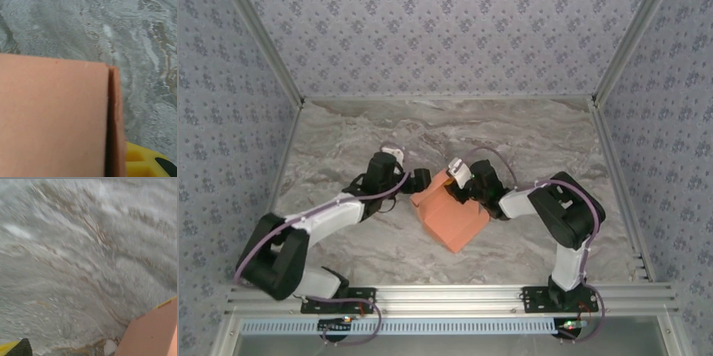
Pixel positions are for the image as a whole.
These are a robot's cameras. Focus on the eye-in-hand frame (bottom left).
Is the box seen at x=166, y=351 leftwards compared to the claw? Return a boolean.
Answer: False
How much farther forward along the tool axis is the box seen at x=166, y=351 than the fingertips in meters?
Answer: ~0.018 meters
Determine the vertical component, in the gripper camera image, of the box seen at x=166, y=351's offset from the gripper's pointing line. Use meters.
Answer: 0.020 meters down
